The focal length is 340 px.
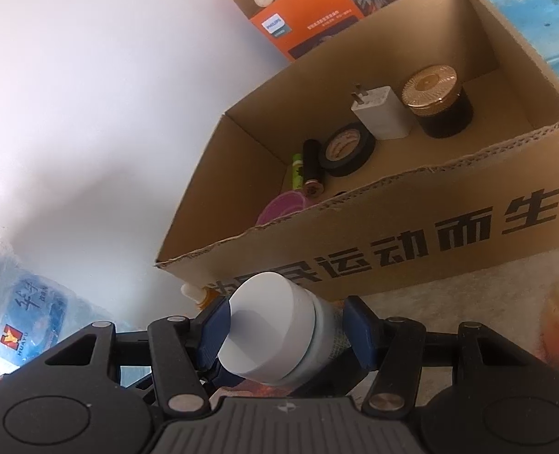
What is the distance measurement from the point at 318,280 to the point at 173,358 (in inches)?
6.57

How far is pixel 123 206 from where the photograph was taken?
836 mm

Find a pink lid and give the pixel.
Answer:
[282,207]

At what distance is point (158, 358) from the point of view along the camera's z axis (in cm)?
7.3

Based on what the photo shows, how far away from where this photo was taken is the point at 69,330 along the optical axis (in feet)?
1.569

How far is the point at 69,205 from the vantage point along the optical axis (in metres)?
0.727

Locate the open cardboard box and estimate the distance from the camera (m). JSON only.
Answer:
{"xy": [528, 166], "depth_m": 0.111}

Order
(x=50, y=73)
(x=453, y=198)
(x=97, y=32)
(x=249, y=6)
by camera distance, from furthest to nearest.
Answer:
(x=249, y=6)
(x=97, y=32)
(x=50, y=73)
(x=453, y=198)

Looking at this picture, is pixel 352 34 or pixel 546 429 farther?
pixel 352 34

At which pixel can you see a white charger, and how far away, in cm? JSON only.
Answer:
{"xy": [379, 113], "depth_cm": 29.4}

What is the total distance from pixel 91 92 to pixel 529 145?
996 mm

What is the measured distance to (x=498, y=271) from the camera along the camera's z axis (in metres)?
0.178

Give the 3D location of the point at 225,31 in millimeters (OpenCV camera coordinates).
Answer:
(-221, -785, 1207)

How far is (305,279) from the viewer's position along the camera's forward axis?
0.760 feet

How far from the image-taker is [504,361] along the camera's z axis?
69 mm

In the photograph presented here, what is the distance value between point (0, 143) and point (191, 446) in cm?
89.6

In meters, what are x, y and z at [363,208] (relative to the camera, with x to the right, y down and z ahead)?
(0.039, -0.008, 0.156)

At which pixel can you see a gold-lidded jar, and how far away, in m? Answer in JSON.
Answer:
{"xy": [436, 99], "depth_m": 0.242}

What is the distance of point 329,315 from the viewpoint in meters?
0.131

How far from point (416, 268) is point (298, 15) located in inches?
48.46

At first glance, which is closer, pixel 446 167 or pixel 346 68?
pixel 446 167
